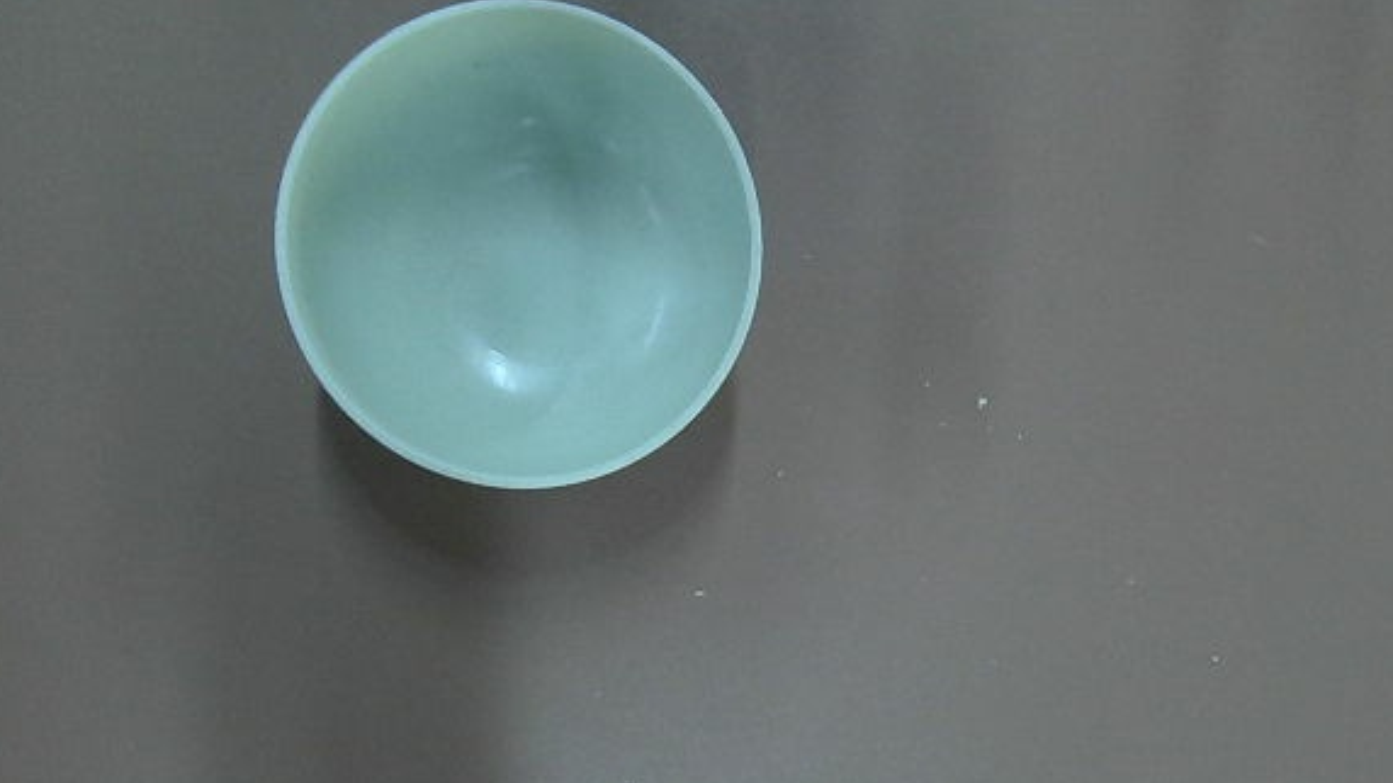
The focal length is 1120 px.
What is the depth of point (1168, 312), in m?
0.385
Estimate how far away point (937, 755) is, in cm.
38.9
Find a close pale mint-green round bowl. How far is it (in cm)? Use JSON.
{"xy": [519, 215], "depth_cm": 36.5}
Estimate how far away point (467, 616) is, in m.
0.376
